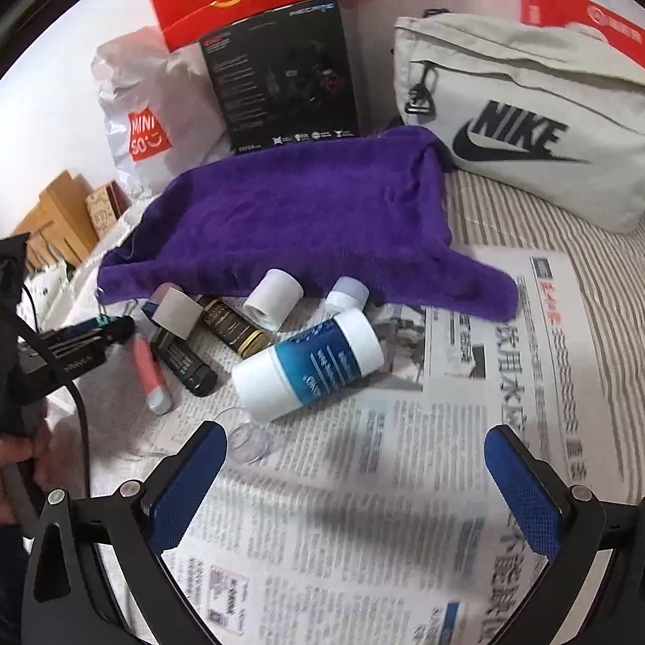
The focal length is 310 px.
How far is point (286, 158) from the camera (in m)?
0.316
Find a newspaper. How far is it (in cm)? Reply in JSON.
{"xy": [375, 527], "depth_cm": 12.3}
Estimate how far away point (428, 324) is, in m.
0.187
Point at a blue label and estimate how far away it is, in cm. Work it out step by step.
Location: (317, 359)
Endpoints: (287, 377), (349, 346)
Size in pixels = sqrt((349 - 287)^2 + (377 - 346)^2) = 69 px
Physical size ≈ 3.4 cm
Depth = focal length * physical size / size in pixels = 310 * 3.4 / 69 = 15.3 cm
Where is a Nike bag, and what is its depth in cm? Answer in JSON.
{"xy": [548, 112], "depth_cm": 17.9}
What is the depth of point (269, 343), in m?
0.196
